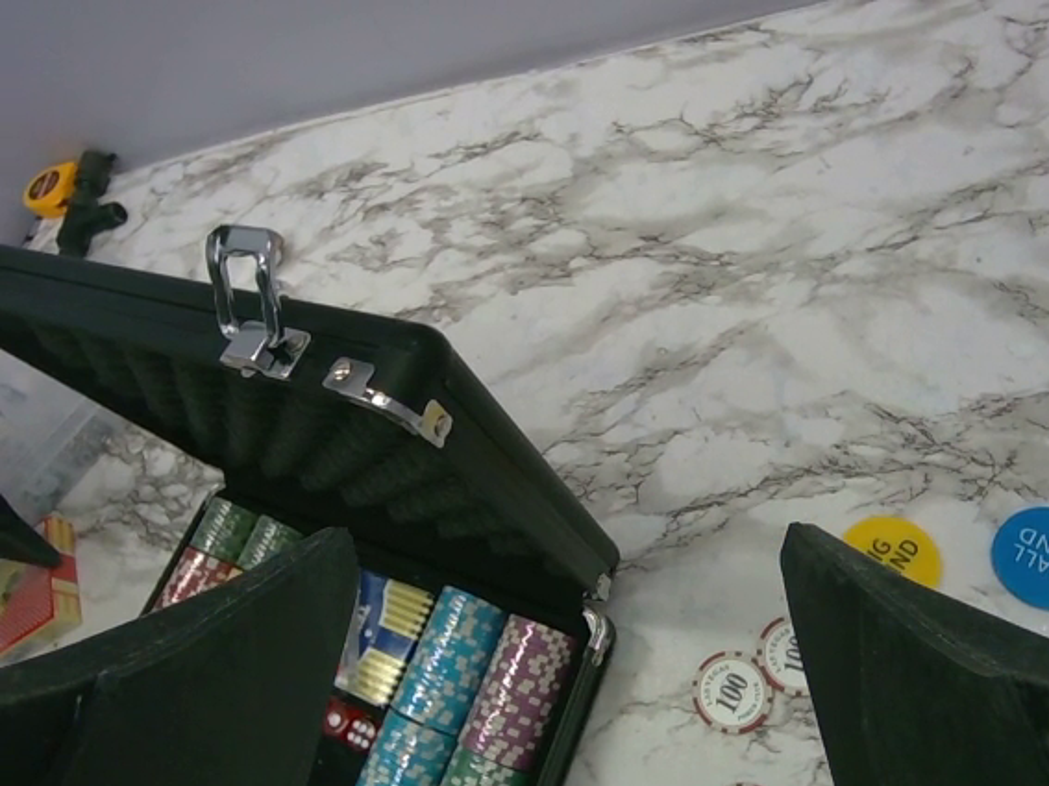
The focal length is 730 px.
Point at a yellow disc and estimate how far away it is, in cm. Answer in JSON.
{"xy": [894, 540], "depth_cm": 36.6}
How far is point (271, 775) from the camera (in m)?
0.108
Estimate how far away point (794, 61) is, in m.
0.530
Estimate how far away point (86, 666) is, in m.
0.080
